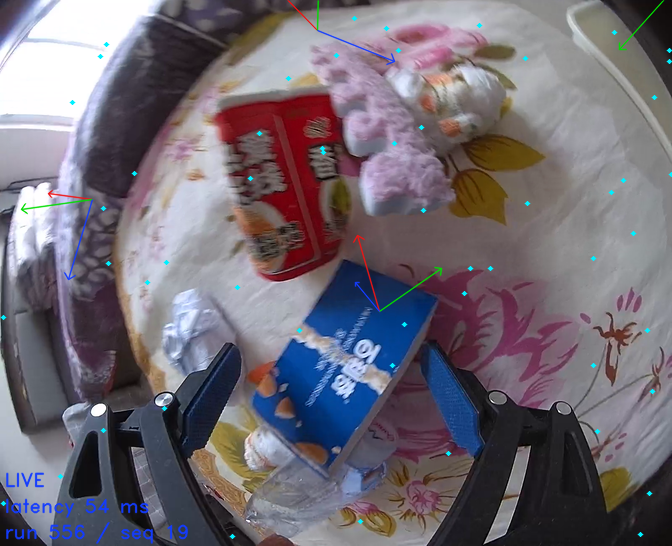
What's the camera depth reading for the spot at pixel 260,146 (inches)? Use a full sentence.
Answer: Looking through the camera, the spot at pixel 260,146 is about 3.7 inches away.
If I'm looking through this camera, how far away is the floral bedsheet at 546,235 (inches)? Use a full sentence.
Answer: From where the picture was taken, the floral bedsheet at 546,235 is about 3.7 inches away.
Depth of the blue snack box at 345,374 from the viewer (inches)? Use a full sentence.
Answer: The estimated depth of the blue snack box at 345,374 from the camera is 4.2 inches.
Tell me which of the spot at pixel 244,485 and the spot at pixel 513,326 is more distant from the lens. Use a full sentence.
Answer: Given the spot at pixel 244,485 and the spot at pixel 513,326, the farther one from the lens is the spot at pixel 244,485.
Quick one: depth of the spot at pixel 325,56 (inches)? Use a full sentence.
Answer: From the lens, the spot at pixel 325,56 is about 4.2 inches away.
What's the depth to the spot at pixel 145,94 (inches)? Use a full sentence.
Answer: The camera is separated from the spot at pixel 145,94 by 7.7 inches.
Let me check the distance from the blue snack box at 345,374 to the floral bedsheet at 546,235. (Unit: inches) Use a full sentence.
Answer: The straight-line distance between the blue snack box at 345,374 and the floral bedsheet at 546,235 is 4.7 inches.
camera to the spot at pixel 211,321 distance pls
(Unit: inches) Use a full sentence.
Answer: The distance from the camera to the spot at pixel 211,321 comes out to 6.6 inches.
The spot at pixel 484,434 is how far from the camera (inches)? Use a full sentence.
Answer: The z-distance from the camera to the spot at pixel 484,434 is 2.3 inches.
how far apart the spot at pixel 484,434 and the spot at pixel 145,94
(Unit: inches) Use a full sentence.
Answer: distance from the spot at pixel 484,434 to the spot at pixel 145,94 is roughly 16.3 inches
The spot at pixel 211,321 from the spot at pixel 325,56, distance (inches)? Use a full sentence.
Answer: The distance of the spot at pixel 211,321 from the spot at pixel 325,56 is about 7.4 inches.
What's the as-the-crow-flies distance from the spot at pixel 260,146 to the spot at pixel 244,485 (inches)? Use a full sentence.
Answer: The distance from the spot at pixel 260,146 to the spot at pixel 244,485 is 13.2 inches.
